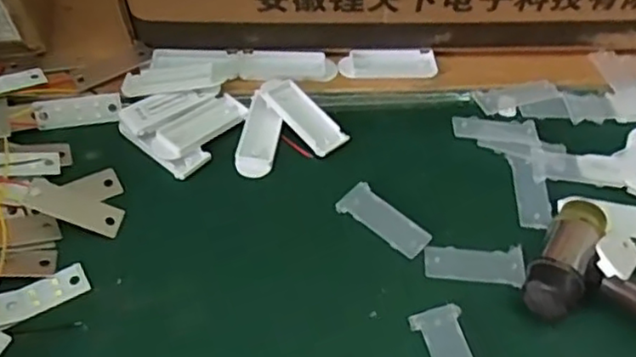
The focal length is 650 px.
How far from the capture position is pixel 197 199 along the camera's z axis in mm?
332

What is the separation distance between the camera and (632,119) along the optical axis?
0.372 metres

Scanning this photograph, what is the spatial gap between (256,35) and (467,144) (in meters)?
0.137

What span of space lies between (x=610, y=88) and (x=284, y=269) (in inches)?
8.90

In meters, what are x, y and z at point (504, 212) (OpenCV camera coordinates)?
(0.097, 0.017, 0.338)

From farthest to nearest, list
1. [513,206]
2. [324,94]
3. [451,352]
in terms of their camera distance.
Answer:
1. [324,94]
2. [513,206]
3. [451,352]

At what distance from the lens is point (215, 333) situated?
0.288m

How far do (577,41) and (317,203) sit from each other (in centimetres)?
19.6

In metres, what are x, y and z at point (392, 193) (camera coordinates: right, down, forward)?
(0.038, 0.008, 0.337)

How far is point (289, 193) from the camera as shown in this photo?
13.30 inches

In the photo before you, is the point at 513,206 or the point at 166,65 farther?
the point at 166,65

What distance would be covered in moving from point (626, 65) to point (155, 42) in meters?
0.286

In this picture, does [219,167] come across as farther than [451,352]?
Yes

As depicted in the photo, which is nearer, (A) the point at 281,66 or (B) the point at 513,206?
(B) the point at 513,206

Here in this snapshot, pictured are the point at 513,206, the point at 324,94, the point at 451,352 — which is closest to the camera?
the point at 451,352

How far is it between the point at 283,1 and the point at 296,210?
118 mm

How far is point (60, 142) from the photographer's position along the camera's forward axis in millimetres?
348

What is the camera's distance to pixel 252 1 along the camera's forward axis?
0.358 meters

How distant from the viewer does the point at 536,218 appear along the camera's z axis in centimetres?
33.2

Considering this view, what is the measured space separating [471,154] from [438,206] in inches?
1.65

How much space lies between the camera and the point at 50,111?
352mm

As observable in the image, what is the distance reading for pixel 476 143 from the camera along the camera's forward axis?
0.361 meters

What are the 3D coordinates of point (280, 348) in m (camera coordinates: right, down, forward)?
(-0.017, 0.075, 0.287)
